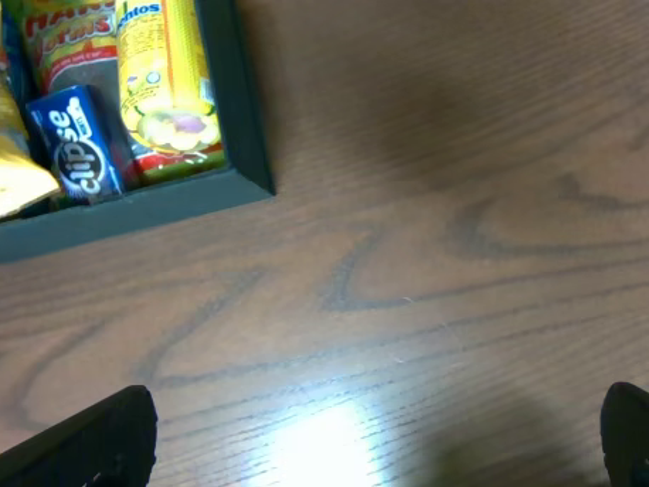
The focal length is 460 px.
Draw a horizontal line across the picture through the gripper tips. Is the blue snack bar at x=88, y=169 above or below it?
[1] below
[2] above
[2]
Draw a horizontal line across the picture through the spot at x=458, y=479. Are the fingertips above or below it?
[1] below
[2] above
[2]
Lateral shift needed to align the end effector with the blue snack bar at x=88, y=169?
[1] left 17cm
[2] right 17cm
[1]
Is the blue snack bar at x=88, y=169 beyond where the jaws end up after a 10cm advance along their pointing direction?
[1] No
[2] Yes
[2]
